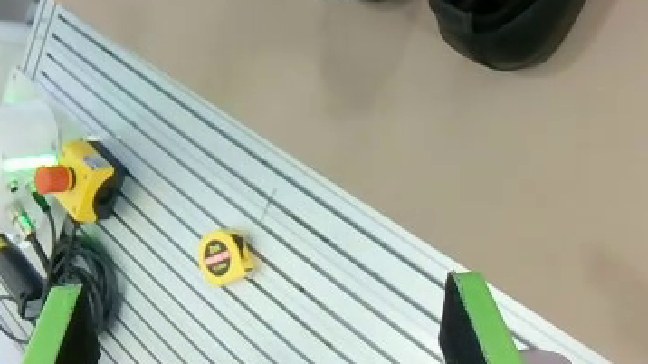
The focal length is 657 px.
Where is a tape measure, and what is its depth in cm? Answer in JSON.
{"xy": [216, 254], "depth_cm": 68.9}
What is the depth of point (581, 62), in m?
0.354
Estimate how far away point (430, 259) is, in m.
0.556
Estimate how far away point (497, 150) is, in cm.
38.7
